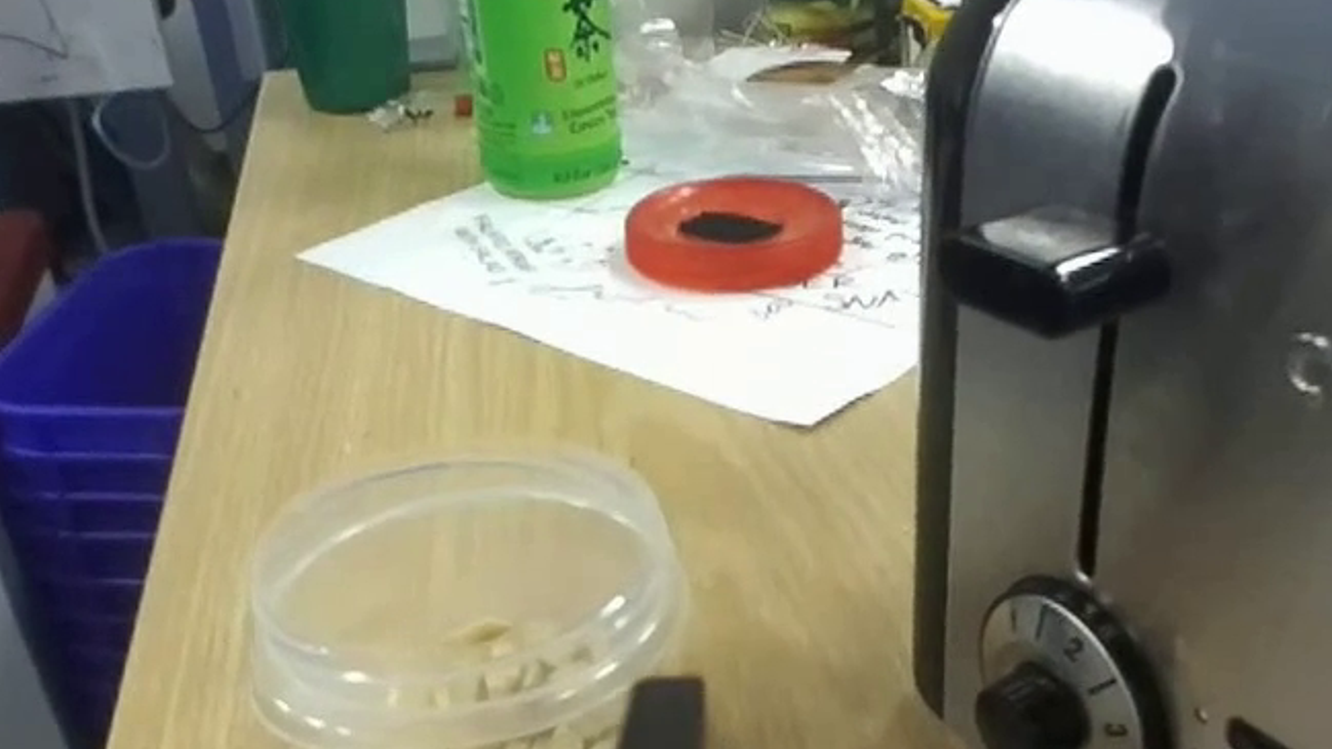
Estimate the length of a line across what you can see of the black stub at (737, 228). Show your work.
Physical span: about 4.2 cm
Edges: (676, 228), (782, 228)
Span in the image = 782 - 676 = 106 px
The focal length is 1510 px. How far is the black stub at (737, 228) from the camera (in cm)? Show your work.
Depth = focal length * physical span / span in the image = 1510 * 4.2 / 106 = 59.8 cm
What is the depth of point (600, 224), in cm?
63.0
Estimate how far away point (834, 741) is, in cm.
35.6
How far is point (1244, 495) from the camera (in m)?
0.246
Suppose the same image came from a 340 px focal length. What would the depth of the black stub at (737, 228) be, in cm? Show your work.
Depth = focal length * physical span / span in the image = 340 * 4.2 / 106 = 13.5 cm
